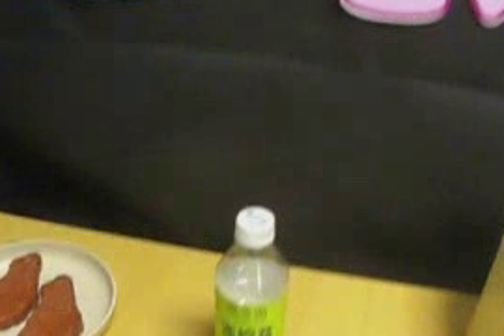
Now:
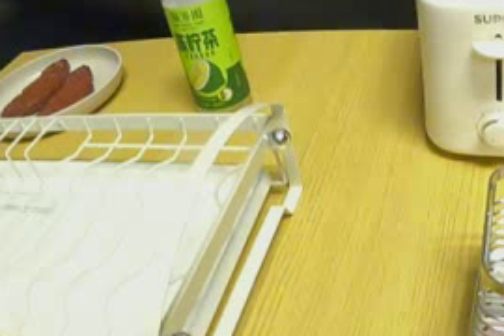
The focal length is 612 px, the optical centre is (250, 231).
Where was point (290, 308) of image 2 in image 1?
out of view
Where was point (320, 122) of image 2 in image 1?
out of view
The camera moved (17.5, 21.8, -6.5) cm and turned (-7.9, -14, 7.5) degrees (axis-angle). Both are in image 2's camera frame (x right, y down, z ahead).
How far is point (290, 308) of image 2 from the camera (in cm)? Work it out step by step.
Match in image 1: out of view, so can't triangulate
Depth ≈ 40.8 cm
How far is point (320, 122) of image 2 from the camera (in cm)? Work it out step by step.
Match in image 1: out of view, so can't triangulate
Depth ≈ 57.6 cm
